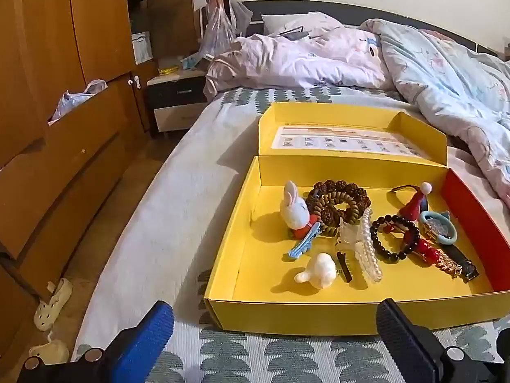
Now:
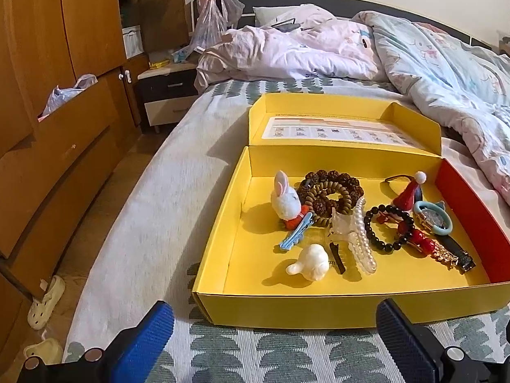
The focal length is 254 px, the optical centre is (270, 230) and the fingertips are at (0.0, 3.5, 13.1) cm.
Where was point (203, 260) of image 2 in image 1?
[214, 267]
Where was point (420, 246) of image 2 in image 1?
[425, 256]
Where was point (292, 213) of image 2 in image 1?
[300, 222]
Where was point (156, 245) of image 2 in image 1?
[167, 251]
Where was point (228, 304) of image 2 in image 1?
[238, 310]
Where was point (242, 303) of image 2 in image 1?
[250, 309]
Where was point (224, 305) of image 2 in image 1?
[234, 311]
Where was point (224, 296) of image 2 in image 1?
[234, 302]
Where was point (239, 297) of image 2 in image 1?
[248, 304]
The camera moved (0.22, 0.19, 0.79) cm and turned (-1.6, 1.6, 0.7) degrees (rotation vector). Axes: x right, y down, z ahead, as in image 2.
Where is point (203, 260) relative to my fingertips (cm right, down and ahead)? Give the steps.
In image 1: (214, 267)
Lens distortion: small
With the camera's turn undone = (214, 267) rotated by (1.6, -1.6, -0.7) degrees = (207, 261)
Disparity in x = 207 - 203 = 4 px, too small to triangulate
Depth by eye ≈ 20.8 cm
Right of the camera = (x - centre x) * depth / focal length = (203 - 270) * 20.8 / 254 = -5.5 cm
Down from the camera = (y - centre y) * depth / focal length = (260 - 230) * 20.8 / 254 = 2.5 cm
Offset = (right, down, depth) - fingertips = (-5.5, 2.5, 20.8) - (0.0, 3.5, 13.1) = (-5.5, -1.0, 7.7) cm
Between the fingers? no
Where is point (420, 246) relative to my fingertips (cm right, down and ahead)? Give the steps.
In image 1: (425, 256)
Lens distortion: too large to triangulate
Depth by eye ≈ 25.1 cm
Right of the camera ≈ 17.1 cm
Down from the camera ≈ 1.8 cm
Offset = (right, down, depth) - fingertips = (17.1, 1.8, 25.1) - (0.0, 3.5, 13.1) = (17.1, -1.7, 12.0) cm
Between the fingers? no
